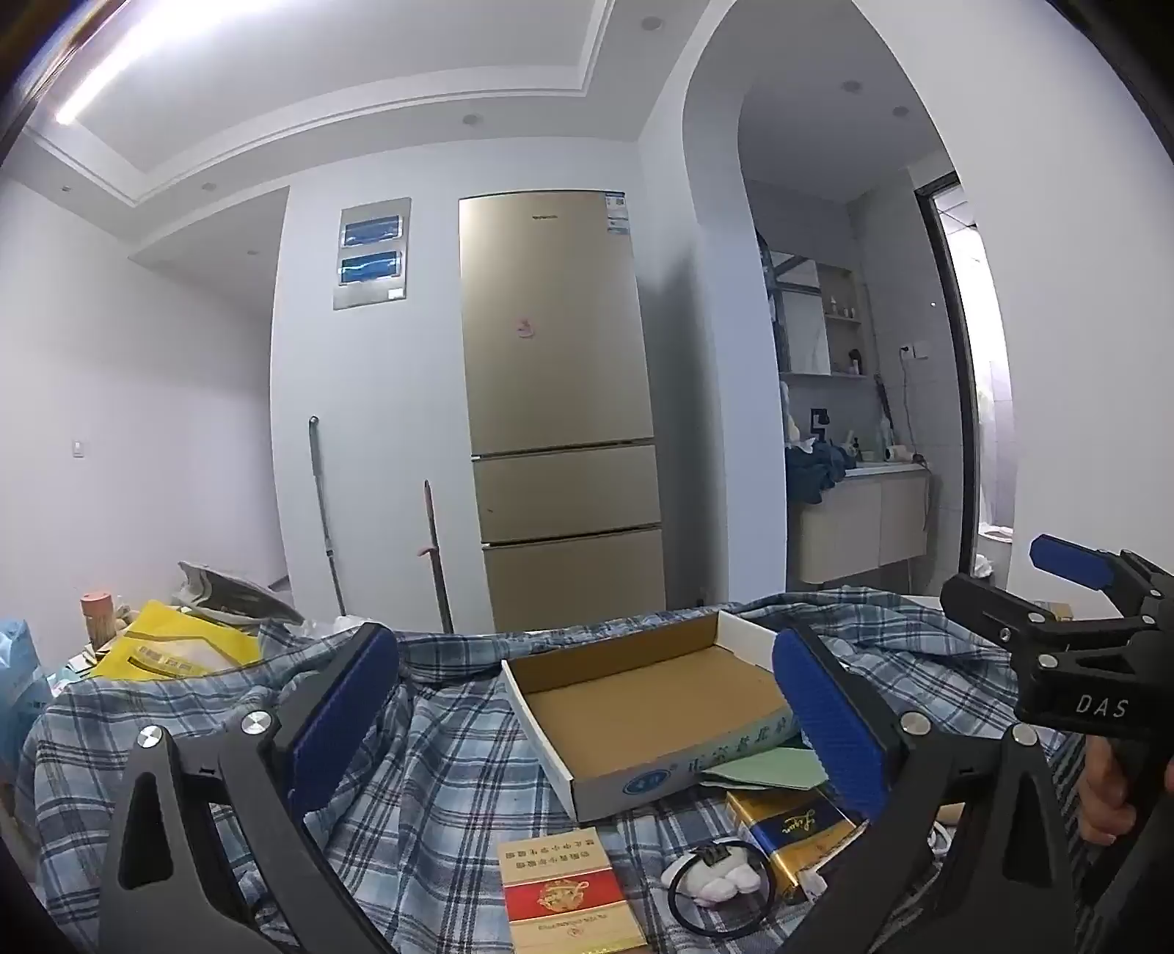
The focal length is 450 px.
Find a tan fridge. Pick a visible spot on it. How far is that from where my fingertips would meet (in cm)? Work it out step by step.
Where the fingertips would meet: pixel (585, 613), depth ≈ 13.1 cm
Tan fridge: pixel (556, 376), depth ≈ 122.9 cm
Forward = object depth - fingertip depth = 122.9 - 13.1 = 109.8 cm
Right of the fingertips ≈ -8.3 cm
Down from the fingertips ≈ -36.8 cm
Total distance = √(forward² + right² + down²) = √(109.8² + (-8.3)² + (-36.8)²) = 116.1 cm
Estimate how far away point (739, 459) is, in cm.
140.6
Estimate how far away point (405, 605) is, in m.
1.691
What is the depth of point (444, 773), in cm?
27.6
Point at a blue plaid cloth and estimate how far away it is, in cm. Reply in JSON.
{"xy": [446, 780], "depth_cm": 26.8}
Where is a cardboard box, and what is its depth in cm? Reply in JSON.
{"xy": [548, 869], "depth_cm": 16.6}
